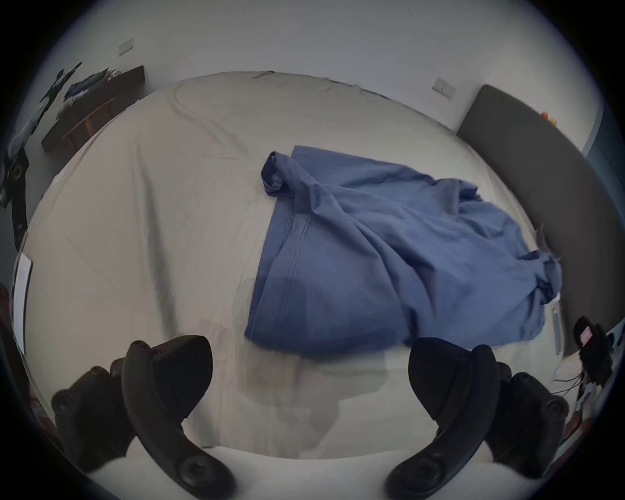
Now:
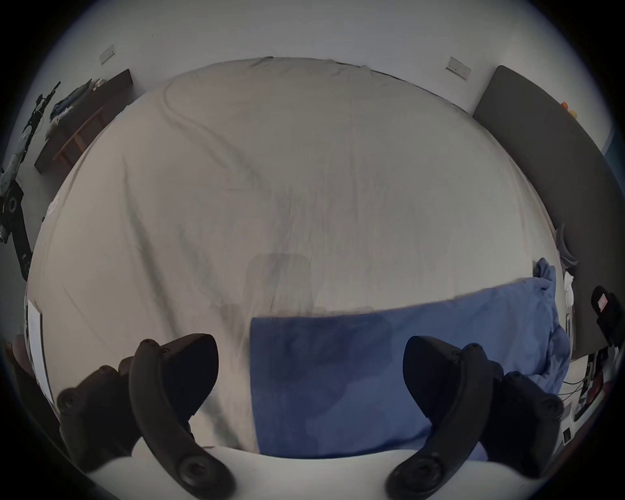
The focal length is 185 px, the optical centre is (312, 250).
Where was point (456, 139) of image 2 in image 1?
[429, 146]
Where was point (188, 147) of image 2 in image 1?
[194, 135]
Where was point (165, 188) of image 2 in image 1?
[172, 161]
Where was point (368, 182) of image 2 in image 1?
[333, 165]
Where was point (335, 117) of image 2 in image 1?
[315, 122]
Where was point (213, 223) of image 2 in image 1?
[207, 182]
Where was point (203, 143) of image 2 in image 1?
[206, 133]
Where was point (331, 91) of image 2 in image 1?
[318, 103]
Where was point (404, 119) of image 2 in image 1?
[379, 128]
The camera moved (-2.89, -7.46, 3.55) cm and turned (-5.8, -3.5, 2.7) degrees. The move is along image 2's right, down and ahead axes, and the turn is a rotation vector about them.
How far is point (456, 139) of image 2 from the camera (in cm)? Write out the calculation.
Match in image 1: (429, 146)
Lens distortion: too large to triangulate
Depth by eye ≈ 35.1 cm
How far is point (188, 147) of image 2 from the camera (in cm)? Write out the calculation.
Match in image 1: (194, 135)
Lens distortion: too large to triangulate
Depth by eye ≈ 21.7 cm
